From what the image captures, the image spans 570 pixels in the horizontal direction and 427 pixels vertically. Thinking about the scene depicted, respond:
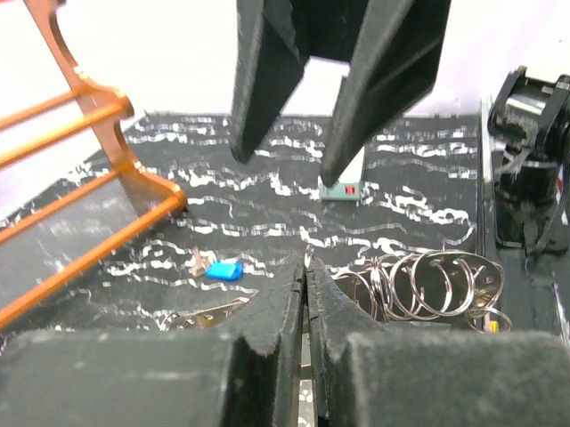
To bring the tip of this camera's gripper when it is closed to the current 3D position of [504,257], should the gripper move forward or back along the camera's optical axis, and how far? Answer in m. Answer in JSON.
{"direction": "forward", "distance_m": 0.244}

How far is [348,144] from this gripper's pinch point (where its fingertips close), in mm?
48

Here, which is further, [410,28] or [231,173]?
[231,173]

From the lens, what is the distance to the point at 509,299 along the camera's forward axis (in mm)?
355

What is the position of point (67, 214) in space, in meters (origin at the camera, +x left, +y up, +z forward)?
(0.331, -0.002, 0.607)

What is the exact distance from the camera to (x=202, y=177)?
636mm

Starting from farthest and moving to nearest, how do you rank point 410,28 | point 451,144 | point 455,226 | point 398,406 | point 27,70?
point 27,70
point 451,144
point 455,226
point 410,28
point 398,406

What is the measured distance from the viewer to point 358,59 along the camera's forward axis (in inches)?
5.26

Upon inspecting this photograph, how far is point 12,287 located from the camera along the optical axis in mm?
499

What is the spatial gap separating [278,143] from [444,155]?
280 mm

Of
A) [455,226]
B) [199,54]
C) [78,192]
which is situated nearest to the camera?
[455,226]

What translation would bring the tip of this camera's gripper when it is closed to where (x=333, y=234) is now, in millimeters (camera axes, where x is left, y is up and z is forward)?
(-53, -7, 322)

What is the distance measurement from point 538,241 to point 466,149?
0.21 meters

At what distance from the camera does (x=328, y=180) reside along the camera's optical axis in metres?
0.14

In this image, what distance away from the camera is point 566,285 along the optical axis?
351 millimetres

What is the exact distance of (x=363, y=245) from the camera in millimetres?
447

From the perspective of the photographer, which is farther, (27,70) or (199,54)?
(199,54)

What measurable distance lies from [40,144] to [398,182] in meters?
0.44

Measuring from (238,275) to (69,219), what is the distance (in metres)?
0.32

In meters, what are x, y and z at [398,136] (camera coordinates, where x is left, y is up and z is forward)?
(-0.190, 0.128, 0.632)

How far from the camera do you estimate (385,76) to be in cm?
14.5

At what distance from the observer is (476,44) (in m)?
0.62

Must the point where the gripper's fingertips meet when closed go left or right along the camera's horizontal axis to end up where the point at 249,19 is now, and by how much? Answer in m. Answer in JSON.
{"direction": "left", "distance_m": 0.021}

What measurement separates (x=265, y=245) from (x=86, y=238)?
0.26 m

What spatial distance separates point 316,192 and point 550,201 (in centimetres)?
29.3

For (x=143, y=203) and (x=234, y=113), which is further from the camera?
(x=143, y=203)

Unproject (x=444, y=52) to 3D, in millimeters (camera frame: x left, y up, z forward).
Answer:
(-278, 281, 651)
